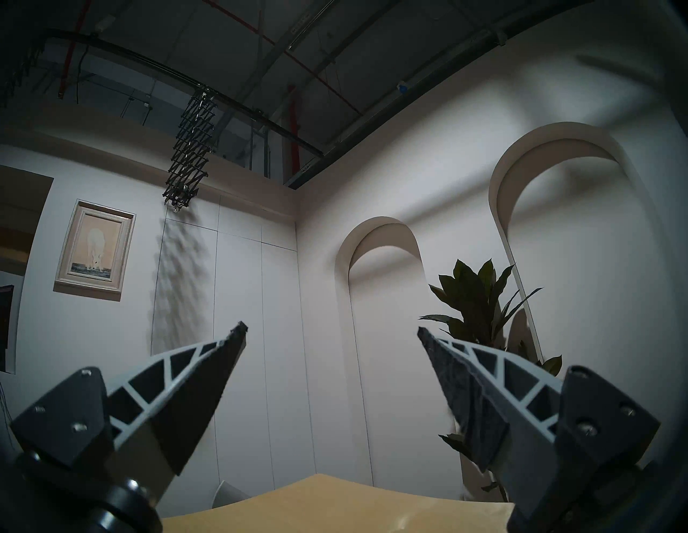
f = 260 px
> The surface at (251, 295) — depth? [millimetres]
2066 millimetres
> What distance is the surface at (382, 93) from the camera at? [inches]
144.0 inches
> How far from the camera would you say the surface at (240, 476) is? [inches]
59.9 inches
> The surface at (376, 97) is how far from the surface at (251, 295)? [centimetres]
347.1 centimetres
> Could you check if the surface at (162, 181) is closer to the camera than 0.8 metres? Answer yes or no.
no
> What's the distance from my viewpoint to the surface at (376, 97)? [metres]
3.726 metres
